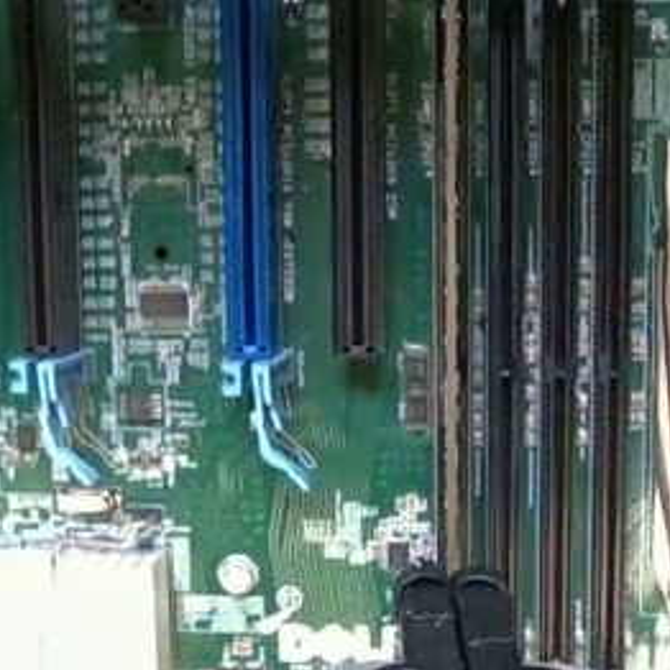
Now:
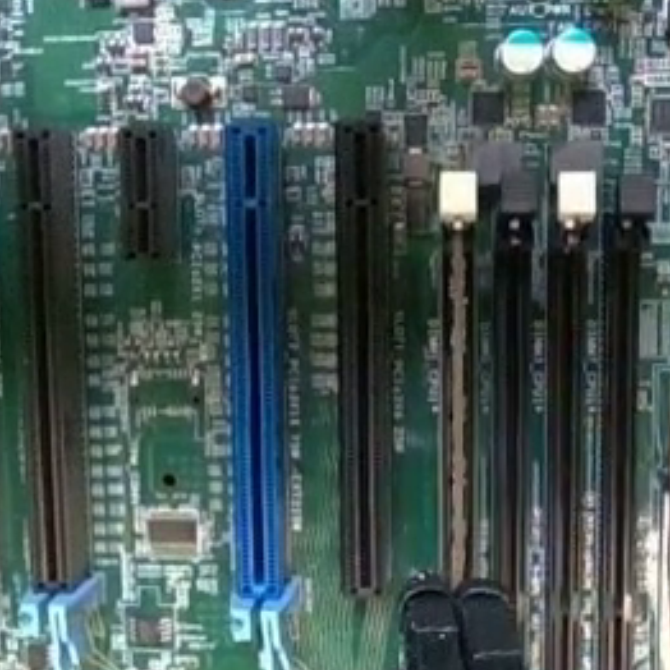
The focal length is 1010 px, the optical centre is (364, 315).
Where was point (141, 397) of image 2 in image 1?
[134, 167]
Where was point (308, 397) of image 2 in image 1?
[300, 163]
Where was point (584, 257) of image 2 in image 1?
[578, 13]
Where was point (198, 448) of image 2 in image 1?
[190, 218]
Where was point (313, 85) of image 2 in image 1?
out of view
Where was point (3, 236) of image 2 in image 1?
out of view
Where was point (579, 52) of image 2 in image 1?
out of view
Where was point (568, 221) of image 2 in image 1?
out of view
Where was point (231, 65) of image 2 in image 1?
out of view
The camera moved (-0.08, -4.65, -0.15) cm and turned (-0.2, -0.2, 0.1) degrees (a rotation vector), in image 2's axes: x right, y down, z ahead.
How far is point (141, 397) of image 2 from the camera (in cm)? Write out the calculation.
In image 1: (134, 167)
Lens distortion: small
With the camera's turn undone = (134, 167) rotated by (0.2, 0.2, -0.1) degrees = (137, 164)
Shift in y = 164 - 397 = -233 px
Pixels from centre = 164 - 315 = -151 px
Depth = (focal length * move down - pixels from centre * move ahead) / shift = (1010 * (-4.65) - (-151) * (-0.15)) / (-233) = (-4696.5 - 22.65) / (-233) = -4719.15 / (-233) = 20.3 cm
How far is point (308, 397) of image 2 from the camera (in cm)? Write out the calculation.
In image 1: (300, 163)
Lens distortion: small
With the camera's turn undone = (300, 163) rotated by (0.2, 0.2, -0.1) degrees = (303, 160)
Shift in y = 160 - 397 = -237 px
Pixels from centre = 160 - 315 = -155 px
Depth = (focal length * move down - pixels from centre * move ahead) / shift = (1010 * (-4.65) - (-155) * (-0.15)) / (-237) = (-4696.5 - 23.25) / (-237) = -4719.75 / (-237) = 19.9 cm
